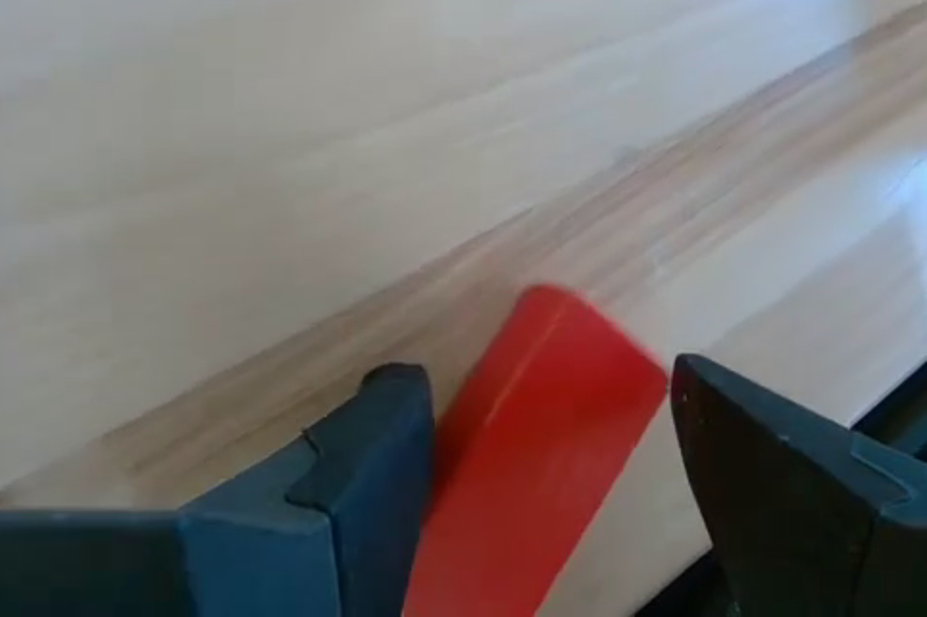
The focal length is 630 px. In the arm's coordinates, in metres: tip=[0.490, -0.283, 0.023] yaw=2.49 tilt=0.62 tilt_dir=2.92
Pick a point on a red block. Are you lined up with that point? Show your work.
Red block: pixel (537, 435)
Where the gripper would land if lowered vertically: (541, 386)
Offset right in the picture ≈ -0.001 m
Offset up in the picture ≈ -0.009 m
Picture right, in the arm's axes = (cos(yaw), sin(yaw)) = (cos(2.49), sin(2.49)) = (-0.795, 0.606)
Picture up, in the arm's axes = (-sin(yaw), cos(yaw)) = (-0.606, -0.795)
Move = offset right × picture right + offset up × picture up = -0.001 × (-0.795, 0.606) + (-0.009) × (-0.606, -0.795) = (0.006, 0.007) m
Target = tip + move = (0.490, -0.283) + (0.006, 0.007) = (0.496, -0.276) m
Distance to move = √(0.006² + 0.007²) = 0.009 m
Lined up (within 0.02 m)? 0.009 < 0.02, so yes
